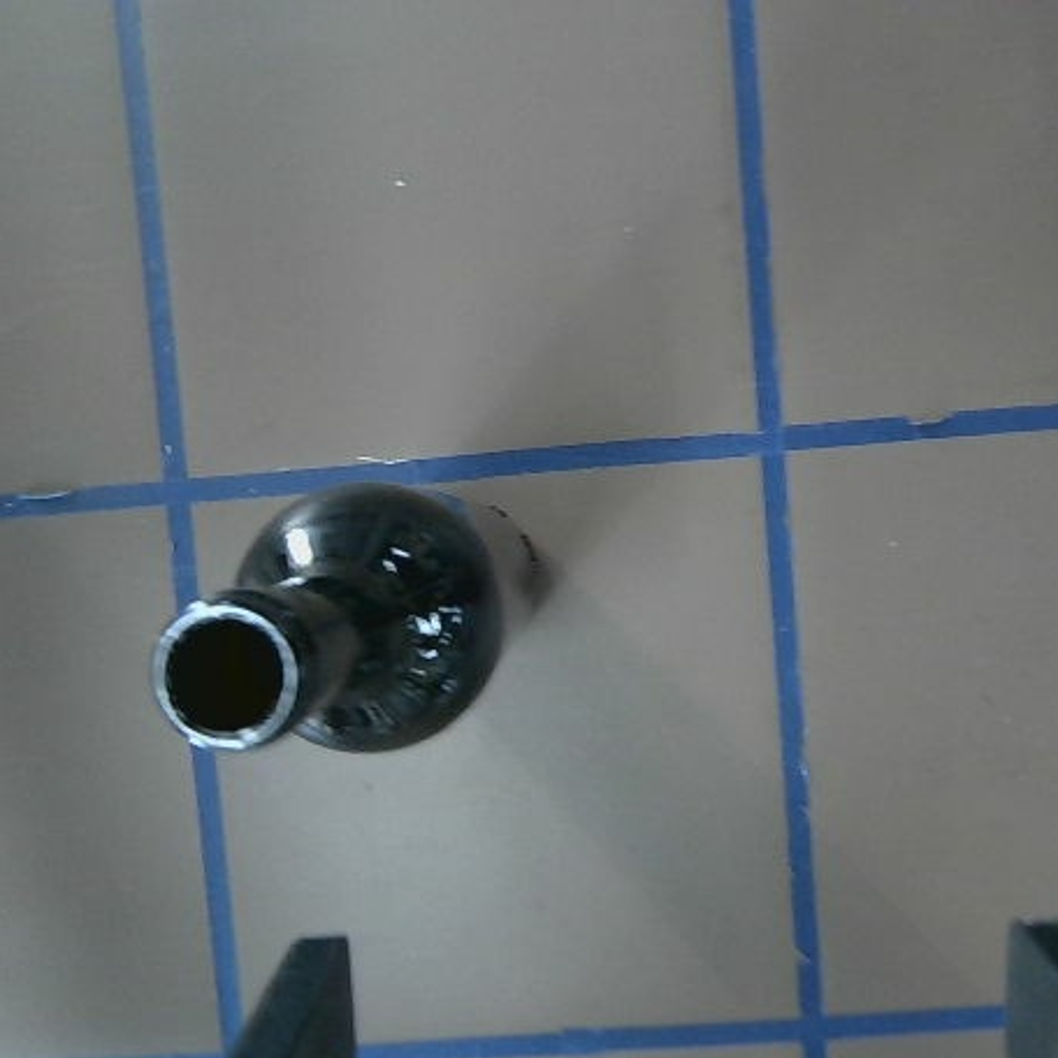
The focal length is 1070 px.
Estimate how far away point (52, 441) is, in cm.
43.9
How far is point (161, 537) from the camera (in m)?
0.44
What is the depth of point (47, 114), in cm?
43.1
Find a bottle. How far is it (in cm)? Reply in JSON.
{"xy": [358, 632], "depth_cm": 22.8}
